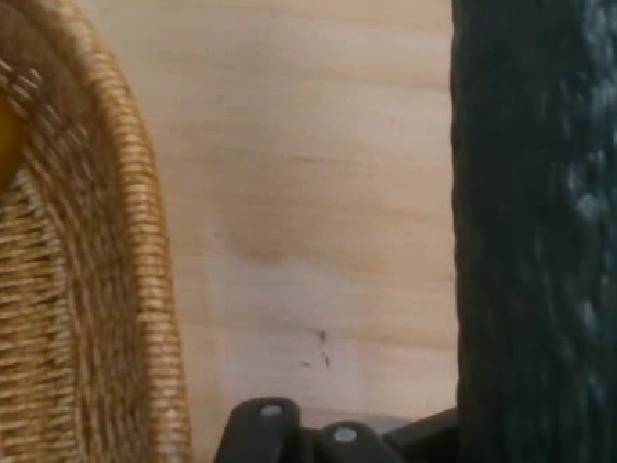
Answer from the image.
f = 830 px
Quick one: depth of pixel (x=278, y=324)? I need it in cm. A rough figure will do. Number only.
30
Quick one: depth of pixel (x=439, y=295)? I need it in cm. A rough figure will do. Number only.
30
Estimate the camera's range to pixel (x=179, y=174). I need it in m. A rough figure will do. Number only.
0.31
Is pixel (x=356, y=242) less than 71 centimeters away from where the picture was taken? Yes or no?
Yes
